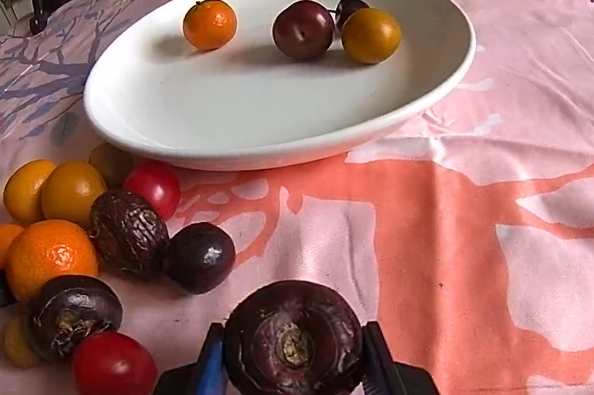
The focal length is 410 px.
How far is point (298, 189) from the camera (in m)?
0.20
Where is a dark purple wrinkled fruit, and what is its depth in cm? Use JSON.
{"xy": [293, 338], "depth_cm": 10.7}
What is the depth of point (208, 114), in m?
0.23
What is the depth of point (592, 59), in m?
0.23
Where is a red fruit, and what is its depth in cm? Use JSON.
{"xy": [114, 374], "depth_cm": 12.5}
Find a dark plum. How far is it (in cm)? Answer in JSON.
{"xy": [200, 254], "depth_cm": 15.3}
